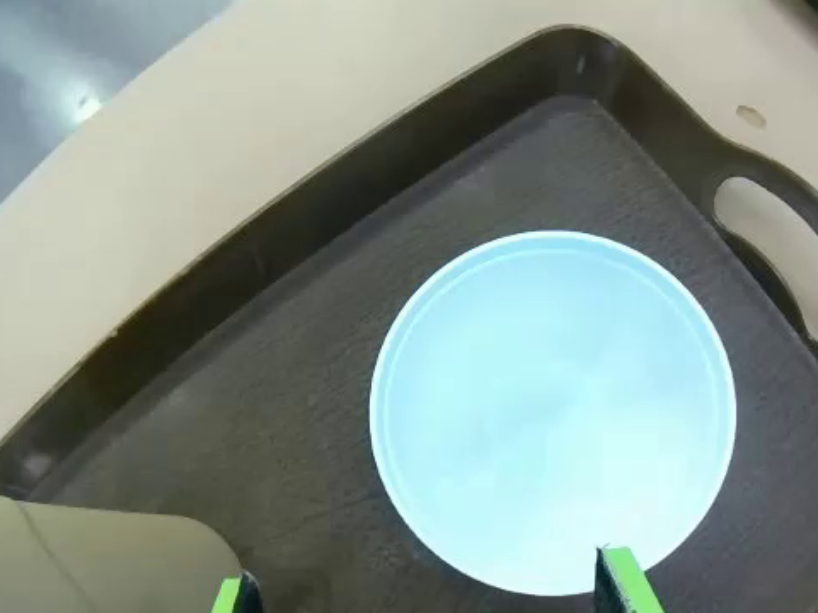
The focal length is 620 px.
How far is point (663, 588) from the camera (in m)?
0.23
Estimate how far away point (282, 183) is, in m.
0.27
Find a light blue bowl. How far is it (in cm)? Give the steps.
Location: (554, 411)
Edge pixels: (370, 413), (735, 413)
Span in the image = 735 - 370 = 365 px
True span ≈ 11.3 cm
Depth = focal length * true span / span in the image = 620 * 11.3 / 365 = 19.2 cm
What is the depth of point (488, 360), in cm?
19.1
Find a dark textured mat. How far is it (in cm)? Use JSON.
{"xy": [273, 436], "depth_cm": 24.2}
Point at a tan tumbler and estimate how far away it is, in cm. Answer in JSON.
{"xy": [69, 607], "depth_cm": 11.5}
